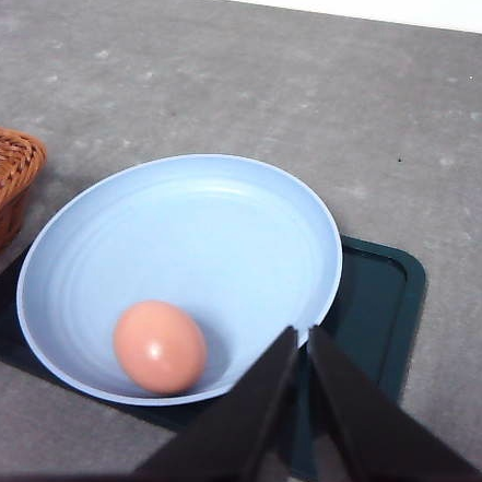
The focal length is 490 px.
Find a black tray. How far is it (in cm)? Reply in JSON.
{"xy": [371, 320], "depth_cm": 31.1}
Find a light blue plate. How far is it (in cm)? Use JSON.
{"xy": [220, 236], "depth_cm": 35.7}
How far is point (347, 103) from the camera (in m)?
0.503
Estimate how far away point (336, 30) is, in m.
0.628
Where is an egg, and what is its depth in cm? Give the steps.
Position in the image: (159, 342)
Opposite edges: (124, 311), (194, 381)
Span in pixels = sqrt((194 - 124)^2 + (381 - 311)^2) = 99 px
Real span: about 5.5 cm
Depth = focal length * real span / span in pixels = 490 * 5.5 / 99 = 27.2 cm
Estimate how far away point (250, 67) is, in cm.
55.8
